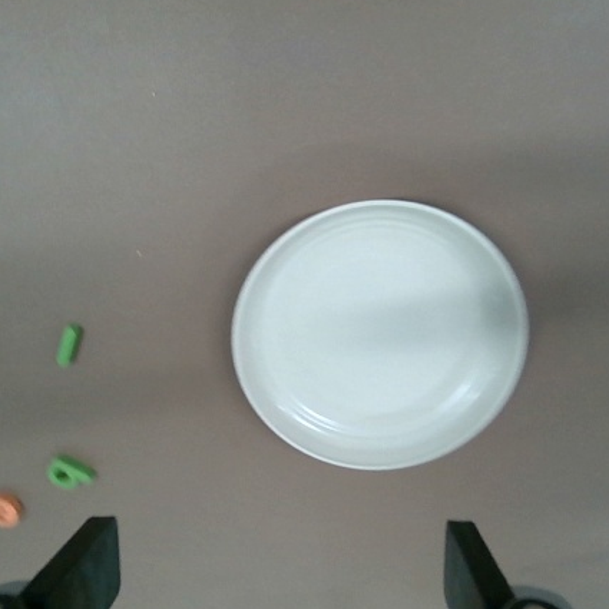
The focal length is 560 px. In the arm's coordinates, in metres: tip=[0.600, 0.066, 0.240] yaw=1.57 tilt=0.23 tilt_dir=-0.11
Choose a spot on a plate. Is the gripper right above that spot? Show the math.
Plate: pixel (381, 328)
Where the gripper would land: (312, 299)
Error right in the picture ~ 0.050 m
Error up in the picture ~ -0.023 m
Picture right, in the arm's axes = (cos(yaw), sin(yaw)) = (cos(1.57), sin(1.57)) = (0.001, 1.000)
Picture up, in the arm's axes = (-sin(yaw), cos(yaw)) = (-1.000, 0.001)
Move = error right * picture right + error up * picture up = 0.050 * (0.001, 1.000) + (-0.023) * (-1.000, 0.001) = (0.023, 0.050) m
Target = tip + move = (0.600, 0.066) + (0.023, 0.050) = (0.623, 0.116) m
Length of the move = sqrt(0.023**2 + 0.050**2) = 0.055 m
Lined up (within 0.02 m)? 0.055 >= 0.02, so no
